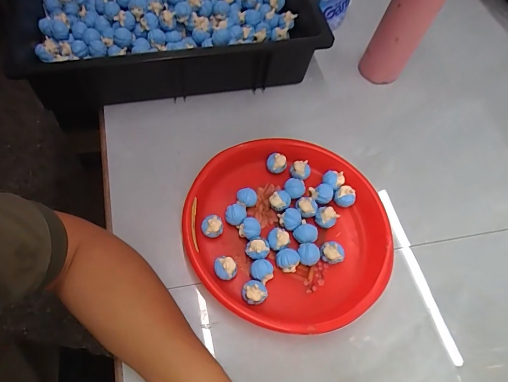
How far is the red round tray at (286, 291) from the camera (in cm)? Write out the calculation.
Endpoints: (181, 232), (391, 232)
Real size ~ 27.1 cm
Apparent size = 391 - 181 = 210 px
Focal length ~ 350 px
Distance from the camera = focal length * real size / apparent size = 350 * 27.1 / 210 = 45.2 cm
